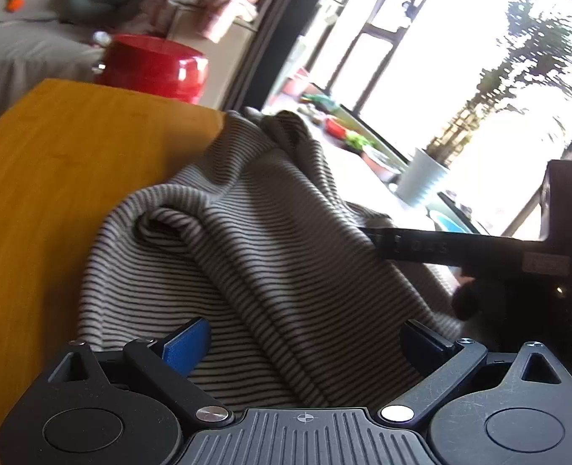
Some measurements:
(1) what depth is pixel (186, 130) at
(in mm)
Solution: Maybe 331 mm.
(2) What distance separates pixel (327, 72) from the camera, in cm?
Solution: The camera is 351.1 cm from pixel (327, 72).
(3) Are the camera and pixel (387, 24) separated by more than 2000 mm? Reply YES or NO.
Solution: YES
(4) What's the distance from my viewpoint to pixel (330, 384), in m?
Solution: 0.130 m or so.
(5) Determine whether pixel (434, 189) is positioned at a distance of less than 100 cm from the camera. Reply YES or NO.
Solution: NO
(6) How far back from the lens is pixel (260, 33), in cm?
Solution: Estimated at 97.3 cm.
